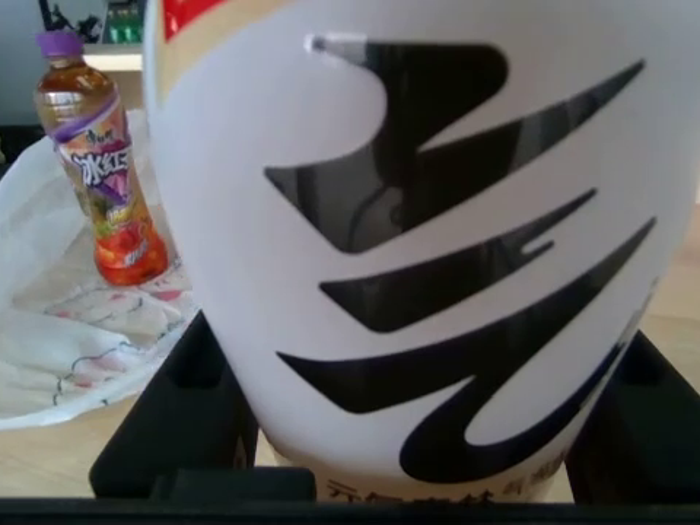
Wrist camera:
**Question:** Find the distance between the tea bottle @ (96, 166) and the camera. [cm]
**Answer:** 40.8

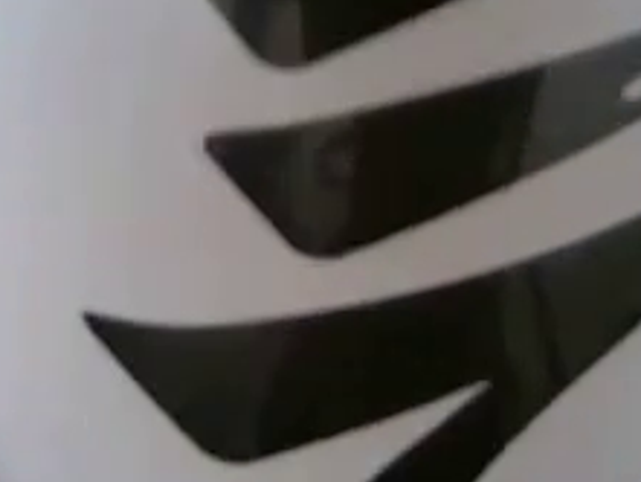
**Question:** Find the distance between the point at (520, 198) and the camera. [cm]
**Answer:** 5.1

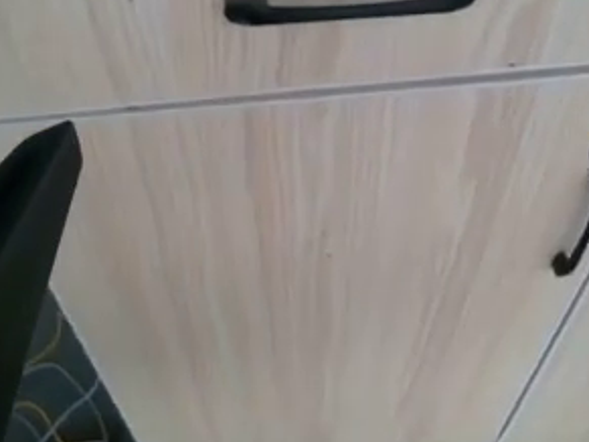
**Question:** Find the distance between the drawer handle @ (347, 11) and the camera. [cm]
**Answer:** 35.1

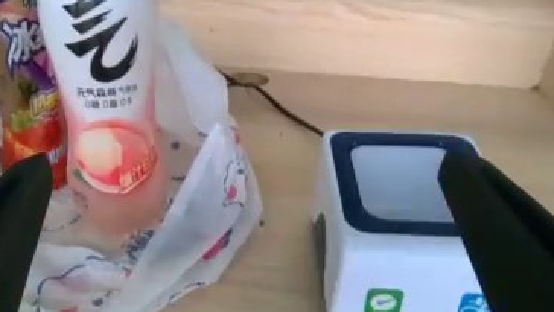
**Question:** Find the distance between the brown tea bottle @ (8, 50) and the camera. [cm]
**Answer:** 31.6

